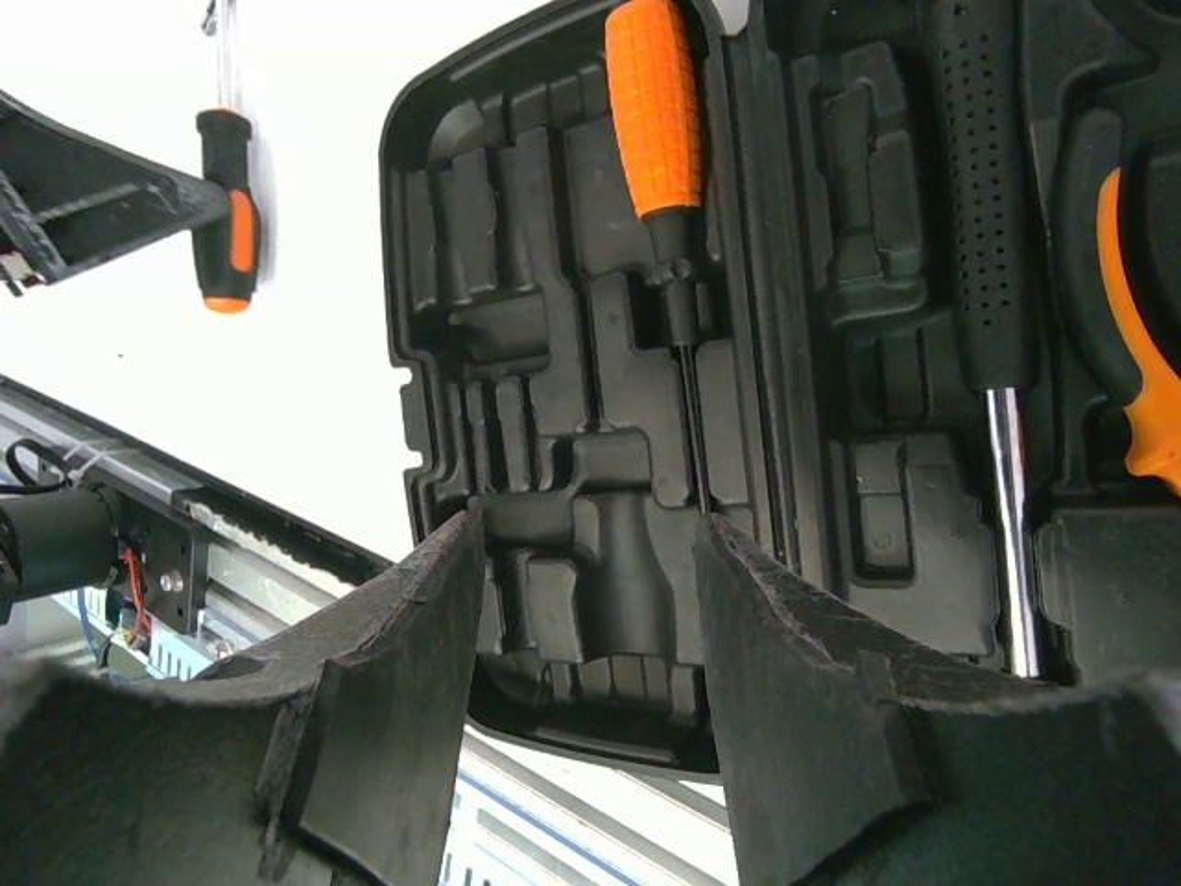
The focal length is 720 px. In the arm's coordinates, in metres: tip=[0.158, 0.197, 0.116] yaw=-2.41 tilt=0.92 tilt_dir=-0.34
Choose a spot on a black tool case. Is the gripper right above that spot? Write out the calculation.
Black tool case: at (846, 434)
Going straight down, the gripper lands at: (739, 468)
Gap right in the picture ≈ 0.030 m
Gap up in the picture ≈ 0.013 m
Picture right, in the arm's axes = (cos(yaw), sin(yaw)) = (cos(-2.41), sin(-2.41)) = (-0.744, -0.668)
Picture up, in the arm's axes = (-sin(yaw), cos(yaw)) = (0.668, -0.744)
Move = gap right × picture right + gap up × picture up = 0.030 × (-0.744, -0.668) + 0.013 × (0.668, -0.744) = (-0.014, -0.030) m
Goal = tip + move = (0.158, 0.197) + (-0.014, -0.030) = (0.144, 0.167) m
Length of the move = √((-0.014)² + (-0.030)²) = 0.033 m
Lined up (within 0.02 m)? 0.033 ≥ 0.02, so no
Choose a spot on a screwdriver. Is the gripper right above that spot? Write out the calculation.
Screwdriver: at (650, 65)
Going straight down, the gripper lands at: (739, 468)
Gap right in the picture ≈ -0.028 m
Gap up in the picture ≈ 0.122 m
Picture right, in the arm's axes = (cos(yaw), sin(yaw)) = (cos(-2.41), sin(-2.41)) = (-0.744, -0.668)
Picture up, in the arm's axes = (-sin(yaw), cos(yaw)) = (0.668, -0.744)
Move = gap right × picture right + gap up × picture up = -0.028 × (-0.744, -0.668) + 0.122 × (0.668, -0.744) = (0.102, -0.072) m
Goal = tip + move = (0.158, 0.197) + (0.102, -0.072) = (0.260, 0.125) m
Length of the move = √(0.102² + (-0.072)²) = 0.125 m
Lined up (within 0.02 m)? 0.125 ≥ 0.02, so no
